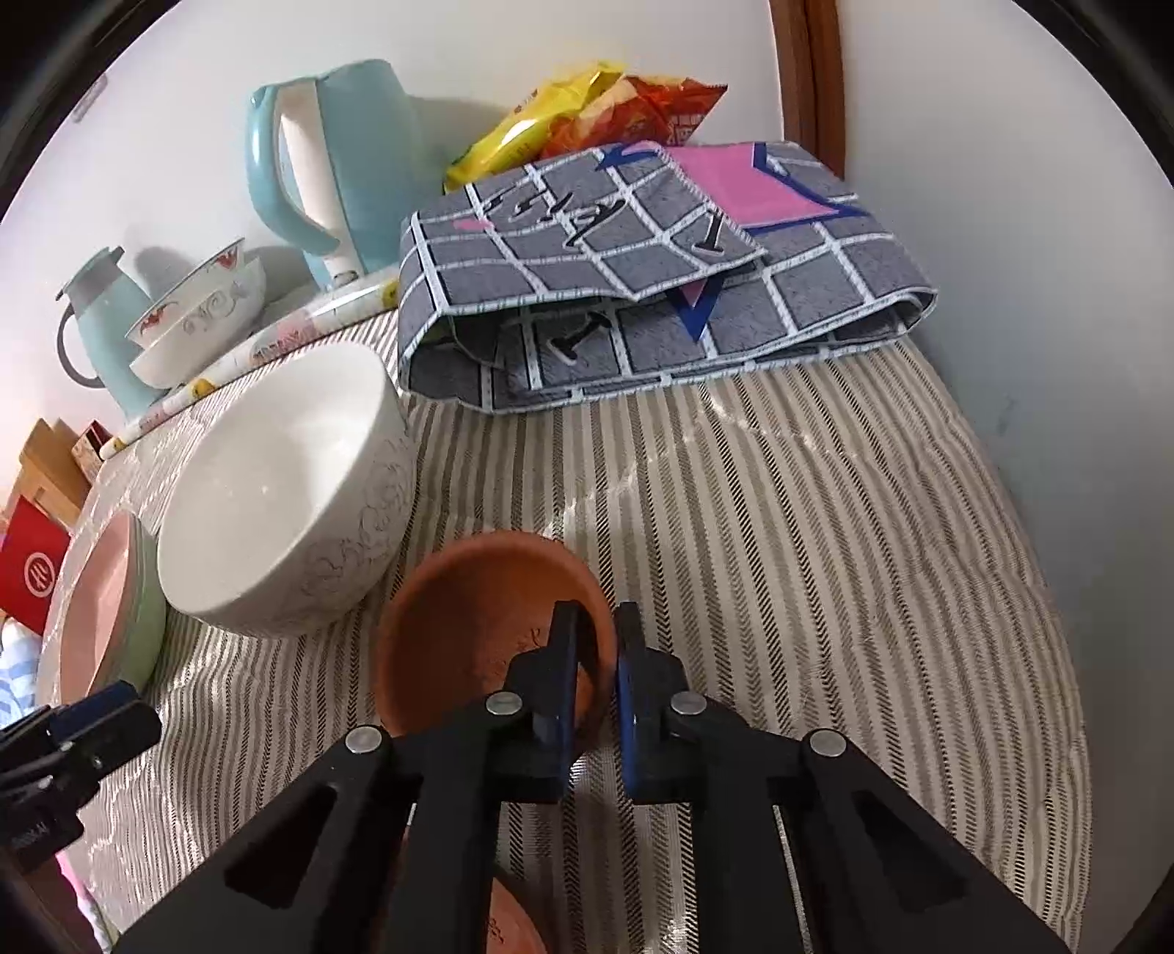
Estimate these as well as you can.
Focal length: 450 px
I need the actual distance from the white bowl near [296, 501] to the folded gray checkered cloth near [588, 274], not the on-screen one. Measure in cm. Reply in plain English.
The actual distance between the white bowl near [296, 501] and the folded gray checkered cloth near [588, 274] is close to 17 centimetres.
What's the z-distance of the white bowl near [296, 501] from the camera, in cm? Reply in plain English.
The camera's distance to the white bowl near [296, 501] comes out to 17 centimetres.
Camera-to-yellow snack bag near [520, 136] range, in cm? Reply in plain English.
The yellow snack bag near [520, 136] lies at roughly 26 centimetres from the camera.
